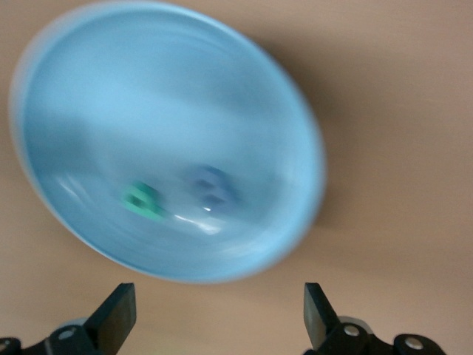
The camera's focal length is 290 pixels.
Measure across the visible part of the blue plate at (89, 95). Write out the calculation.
Actual size ≈ 23.5 cm
Edge pixels: (25, 54), (306, 227)
Size in the image = √((306 − 25)² + (227 − 54)²) = 330 px
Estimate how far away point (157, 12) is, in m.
0.15
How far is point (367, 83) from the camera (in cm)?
17.4
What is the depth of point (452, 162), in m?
0.19
